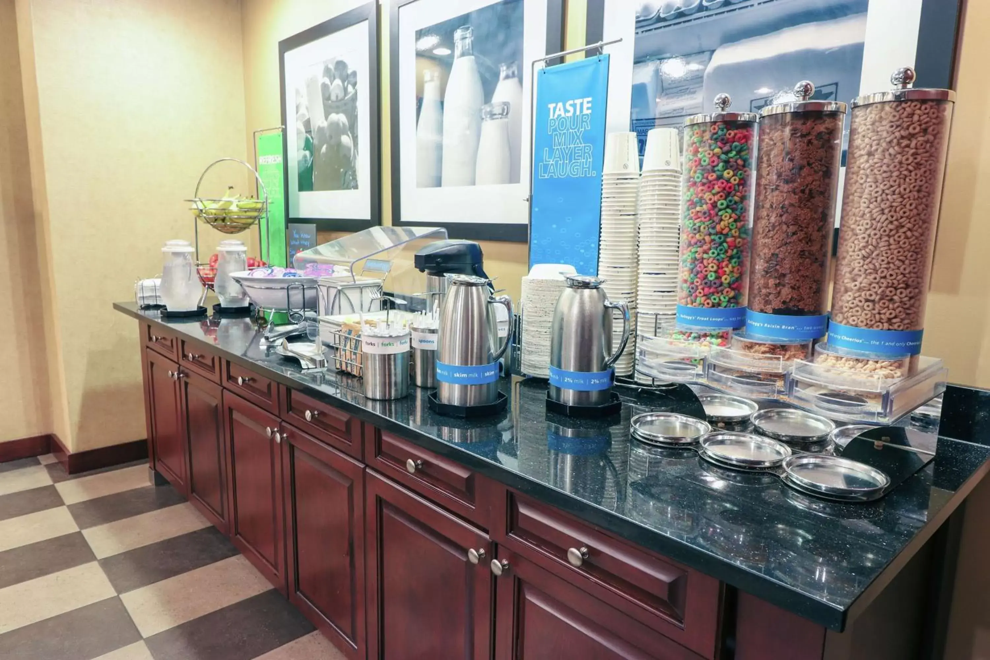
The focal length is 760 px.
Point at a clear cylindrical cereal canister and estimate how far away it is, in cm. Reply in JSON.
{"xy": [890, 218], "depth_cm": 122.7}
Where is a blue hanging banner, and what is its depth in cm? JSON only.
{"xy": [569, 163], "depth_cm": 188.9}
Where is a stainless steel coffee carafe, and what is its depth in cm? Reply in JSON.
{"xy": [468, 343], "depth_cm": 152.8}
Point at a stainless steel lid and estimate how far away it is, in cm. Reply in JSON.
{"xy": [835, 477], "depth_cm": 120.7}
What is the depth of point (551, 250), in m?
1.956
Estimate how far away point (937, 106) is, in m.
1.187
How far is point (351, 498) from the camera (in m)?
1.733
